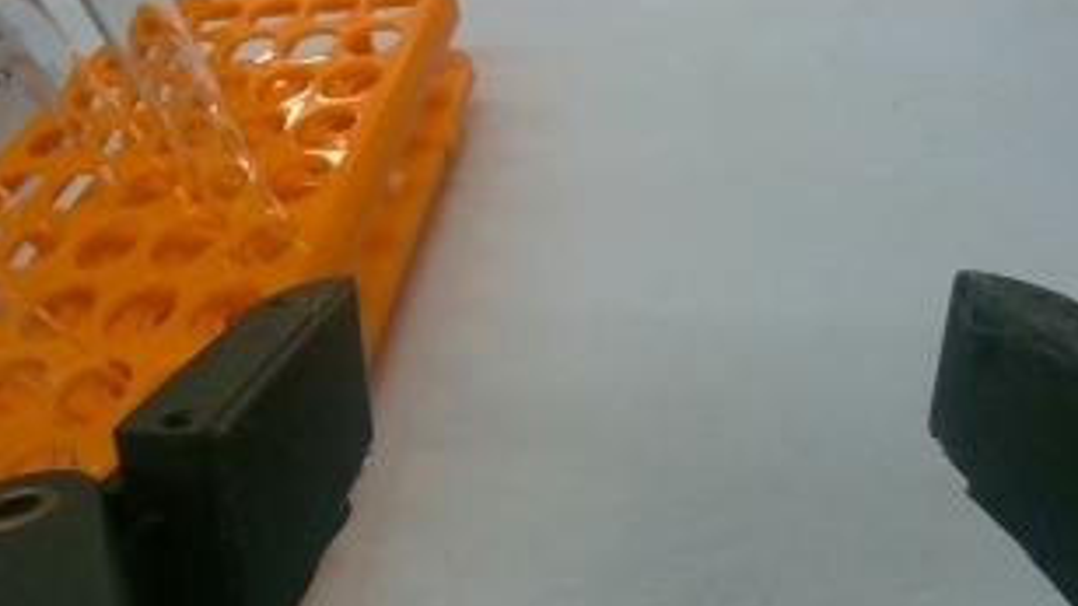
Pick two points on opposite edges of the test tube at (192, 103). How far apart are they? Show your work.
Actual span ≈ 1.4 cm
Endpoints: (162, 121), (219, 88)
Span in the image = √((219 − 162)² + (121 − 88)²) = 66 px
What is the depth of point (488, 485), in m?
0.19
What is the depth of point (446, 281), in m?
0.24
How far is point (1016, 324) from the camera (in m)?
0.08
